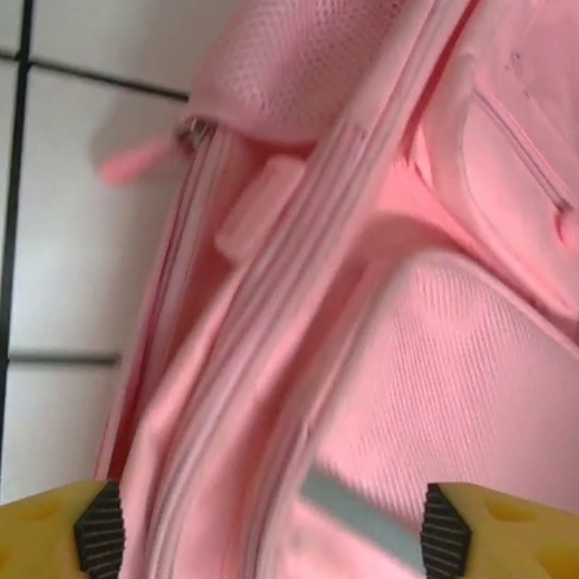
Distance from the jaw tips to the pink bag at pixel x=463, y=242 along the approach axis?
Answer: 12.8 cm
how far left-right is the pink bag relative to the hand
Answer: right 6.7 cm
